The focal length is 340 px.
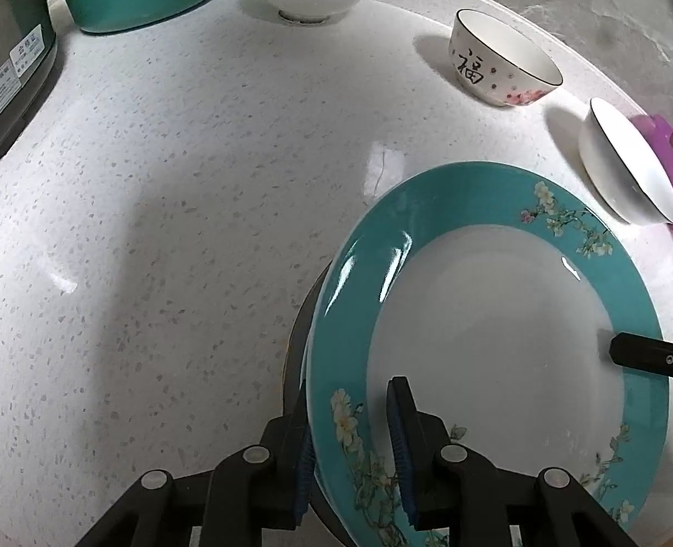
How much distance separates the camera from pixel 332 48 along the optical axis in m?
0.215

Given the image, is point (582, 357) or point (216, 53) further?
point (216, 53)

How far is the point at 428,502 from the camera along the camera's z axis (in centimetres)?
5.7

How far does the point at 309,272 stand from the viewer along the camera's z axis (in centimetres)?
14.8

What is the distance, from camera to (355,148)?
17.9cm

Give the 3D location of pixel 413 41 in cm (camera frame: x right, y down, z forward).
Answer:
(6.4, -20.8, 24.3)

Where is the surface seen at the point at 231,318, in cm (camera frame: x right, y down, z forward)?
(-4.4, 1.8, 13.5)

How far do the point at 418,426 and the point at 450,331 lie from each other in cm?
4.6

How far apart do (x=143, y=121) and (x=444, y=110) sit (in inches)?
7.70

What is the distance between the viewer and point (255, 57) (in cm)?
20.0

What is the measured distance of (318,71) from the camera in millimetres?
200

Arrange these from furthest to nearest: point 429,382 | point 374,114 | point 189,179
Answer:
point 374,114 → point 189,179 → point 429,382

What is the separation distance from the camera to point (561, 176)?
0.213m

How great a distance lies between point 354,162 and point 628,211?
0.229 metres

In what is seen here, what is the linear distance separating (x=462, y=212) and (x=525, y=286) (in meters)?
0.044

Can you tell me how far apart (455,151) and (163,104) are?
0.185 meters

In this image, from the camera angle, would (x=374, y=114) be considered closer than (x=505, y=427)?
No

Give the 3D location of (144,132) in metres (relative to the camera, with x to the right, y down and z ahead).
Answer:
(-0.112, -0.084, 0.163)

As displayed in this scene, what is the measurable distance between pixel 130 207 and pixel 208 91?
9.2 centimetres

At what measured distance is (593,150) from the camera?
20.5 centimetres

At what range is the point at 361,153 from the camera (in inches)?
7.01

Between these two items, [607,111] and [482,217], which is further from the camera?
[607,111]

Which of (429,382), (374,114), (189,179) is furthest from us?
(374,114)
